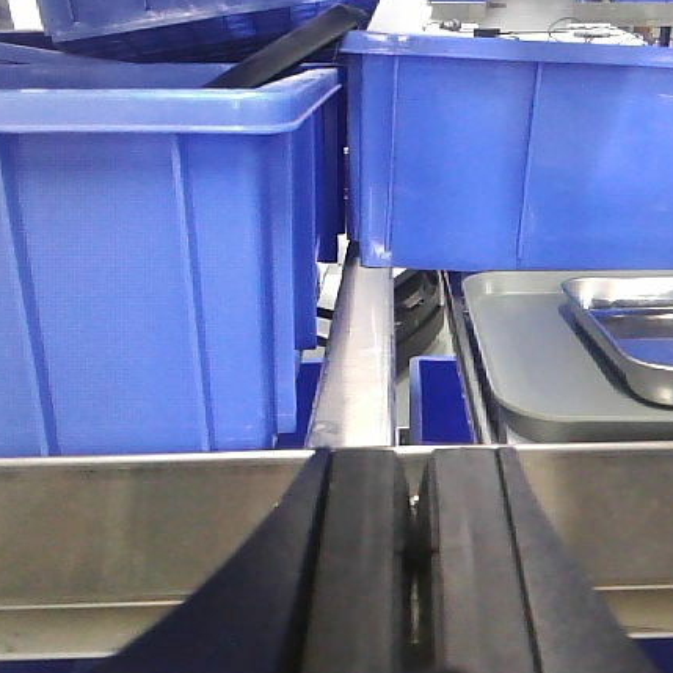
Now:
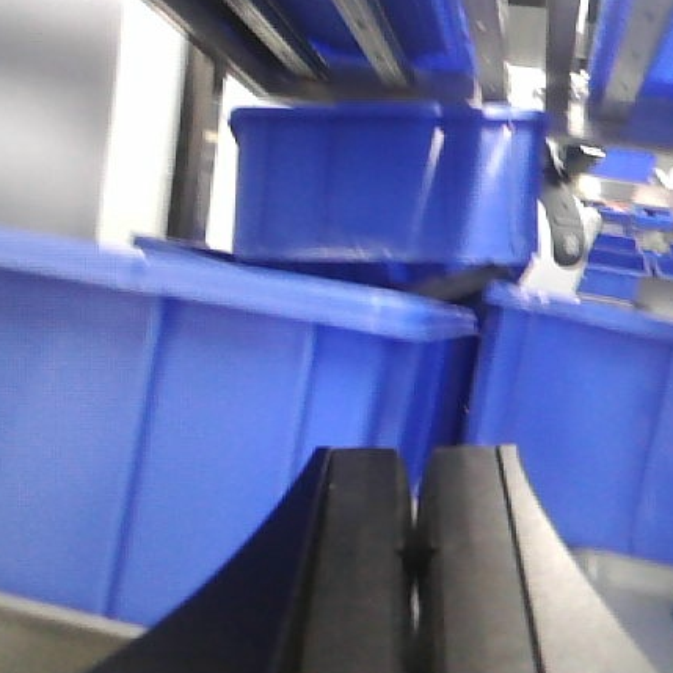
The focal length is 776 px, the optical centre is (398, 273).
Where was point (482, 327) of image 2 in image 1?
[346, 77]
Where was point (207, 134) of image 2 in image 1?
out of view
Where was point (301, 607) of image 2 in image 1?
on the gripper
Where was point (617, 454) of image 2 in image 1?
[496, 180]
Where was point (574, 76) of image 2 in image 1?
out of view
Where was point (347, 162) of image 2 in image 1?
out of view
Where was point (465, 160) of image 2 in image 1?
out of view
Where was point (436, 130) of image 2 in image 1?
out of view
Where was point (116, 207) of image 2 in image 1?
out of view
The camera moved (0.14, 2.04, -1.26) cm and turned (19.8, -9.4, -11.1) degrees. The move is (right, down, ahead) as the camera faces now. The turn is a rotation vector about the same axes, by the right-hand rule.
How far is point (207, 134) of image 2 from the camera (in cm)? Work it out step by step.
Match in image 1: out of view, so can't triangulate
Estimated depth ~ 114.5 cm
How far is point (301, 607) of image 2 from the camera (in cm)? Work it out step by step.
Match in image 1: it moves with the camera, so can't triangulate
Estimated depth ~ 8.0 cm
